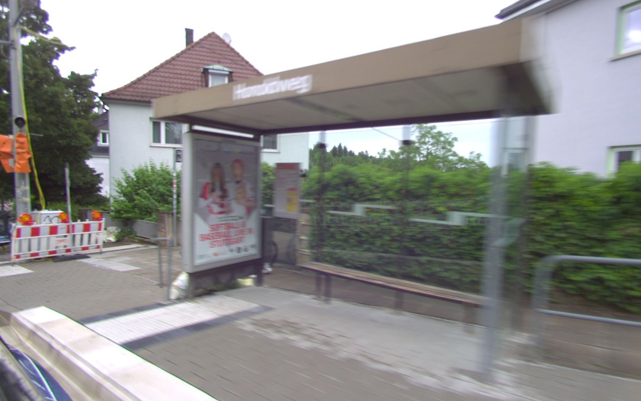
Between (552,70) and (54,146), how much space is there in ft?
56.0

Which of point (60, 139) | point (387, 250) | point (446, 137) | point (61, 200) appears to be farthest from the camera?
point (446, 137)

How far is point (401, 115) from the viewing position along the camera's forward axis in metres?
4.28

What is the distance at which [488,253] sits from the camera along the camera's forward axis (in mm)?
5615

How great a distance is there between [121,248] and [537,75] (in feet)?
42.2

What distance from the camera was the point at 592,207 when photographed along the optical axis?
15.8 ft

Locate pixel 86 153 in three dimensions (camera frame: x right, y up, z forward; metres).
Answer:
(-9.71, 1.90, 14.49)

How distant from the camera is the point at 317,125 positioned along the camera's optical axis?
16.5ft

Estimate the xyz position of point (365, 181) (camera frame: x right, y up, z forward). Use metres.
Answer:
(0.88, 0.35, 6.85)

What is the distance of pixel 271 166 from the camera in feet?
18.5

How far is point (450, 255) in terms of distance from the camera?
596 cm

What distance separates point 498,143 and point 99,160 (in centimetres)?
4106

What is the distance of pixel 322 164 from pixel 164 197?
9213 mm

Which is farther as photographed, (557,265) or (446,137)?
(446,137)

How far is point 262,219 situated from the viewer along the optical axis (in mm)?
5759

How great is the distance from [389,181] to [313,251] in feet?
7.63

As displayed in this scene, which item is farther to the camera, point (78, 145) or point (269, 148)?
point (78, 145)

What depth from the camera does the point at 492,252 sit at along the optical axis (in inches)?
222

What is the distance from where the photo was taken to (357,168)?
23.5 ft

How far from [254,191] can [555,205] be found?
4468 mm

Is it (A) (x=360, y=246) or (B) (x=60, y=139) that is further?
(B) (x=60, y=139)

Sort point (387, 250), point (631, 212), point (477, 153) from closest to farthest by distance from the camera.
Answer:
point (631, 212) < point (387, 250) < point (477, 153)

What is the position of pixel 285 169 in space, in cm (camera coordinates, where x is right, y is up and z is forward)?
(-52, 45, 535)
